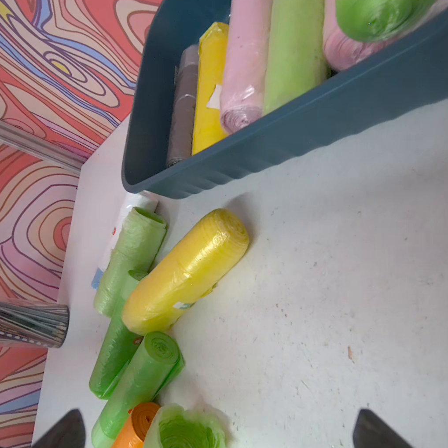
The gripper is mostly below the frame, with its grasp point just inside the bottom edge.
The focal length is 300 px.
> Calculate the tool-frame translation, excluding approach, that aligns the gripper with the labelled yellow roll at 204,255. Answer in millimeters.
14 millimeters left; 26 millimeters down
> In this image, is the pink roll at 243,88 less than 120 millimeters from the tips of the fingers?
No
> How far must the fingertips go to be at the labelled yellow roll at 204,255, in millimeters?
174 millimeters
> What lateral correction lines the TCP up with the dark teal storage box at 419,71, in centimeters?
9.6 centimeters right
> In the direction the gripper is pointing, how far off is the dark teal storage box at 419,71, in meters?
0.104 meters
